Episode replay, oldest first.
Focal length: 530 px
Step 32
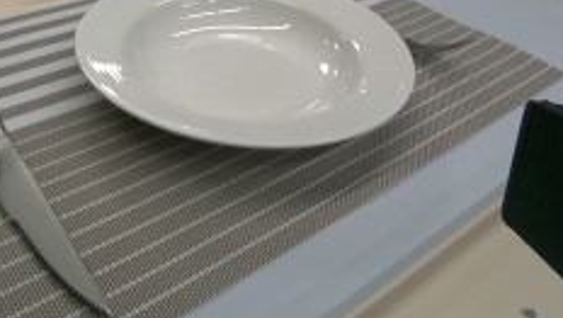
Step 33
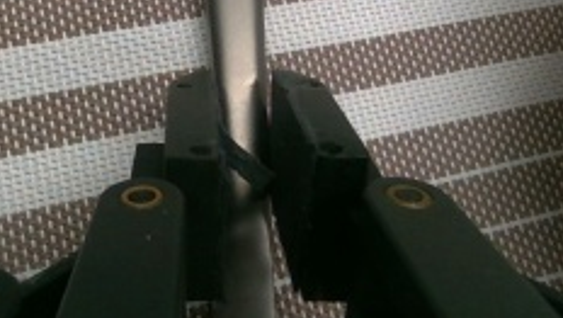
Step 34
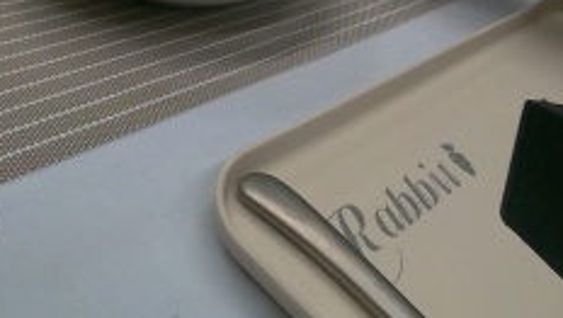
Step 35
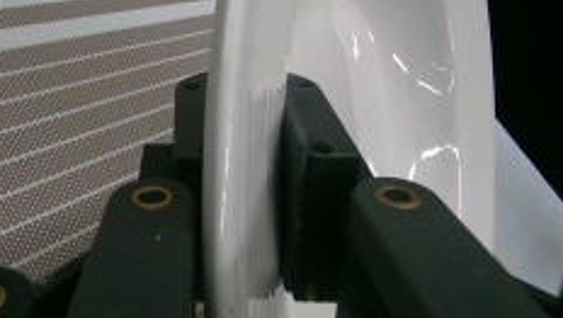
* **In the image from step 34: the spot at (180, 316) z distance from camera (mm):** 162
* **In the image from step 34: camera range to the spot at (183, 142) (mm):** 220
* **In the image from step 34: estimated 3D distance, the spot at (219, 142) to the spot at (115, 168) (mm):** 48
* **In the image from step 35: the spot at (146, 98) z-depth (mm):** 262
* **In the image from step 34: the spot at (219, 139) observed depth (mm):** 227
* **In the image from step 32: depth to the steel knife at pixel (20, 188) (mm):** 254
